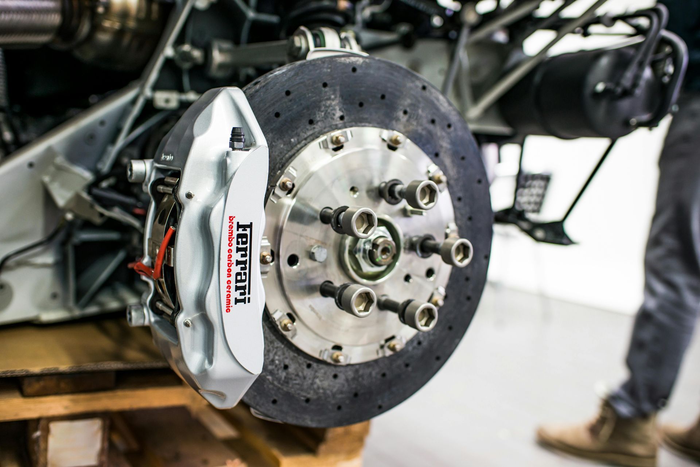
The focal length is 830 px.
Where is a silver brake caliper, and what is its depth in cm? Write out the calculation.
Location: (206, 244)
Edge pixels: (206, 398), (211, 90)
Apparent size = √((211 - 206)² + (398 - 90)²) = 308 px
Actual size ≈ 29.1 cm
Depth = focal length · actual size / apparent size = 830 · 29.1 / 308 = 78.4 cm
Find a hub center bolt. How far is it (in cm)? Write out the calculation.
Location: (444, 249)
Edge pixels: (409, 242), (473, 255)
Apparent size = √((473 - 409)² + (255 - 242)²) = 65 px
Actual size ≈ 7.2 cm
Depth = focal length · actual size / apparent size = 830 · 7.2 / 65 = 91.9 cm
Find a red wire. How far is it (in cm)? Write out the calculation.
Location: (158, 259)
Edge pixels: (142, 275), (174, 228)
Apparent size = √((174 - 142)² + (275 - 228)²) = 57 px
Actual size ≈ 5.6 cm
Depth = focal length · actual size / apparent size = 830 · 5.6 / 57 = 81.5 cm
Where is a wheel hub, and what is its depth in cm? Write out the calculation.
Location: (350, 253)
Edge pixels: (332, 362), (367, 127)
Apparent size = √((367 - 332)² + (362 - 127)²) = 238 px
Actual size ≈ 25.5 cm
Depth = focal length · actual size / apparent size = 830 · 25.5 / 238 = 88.9 cm
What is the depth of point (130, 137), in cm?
114.4
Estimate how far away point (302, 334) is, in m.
0.880
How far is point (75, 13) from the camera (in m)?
1.152
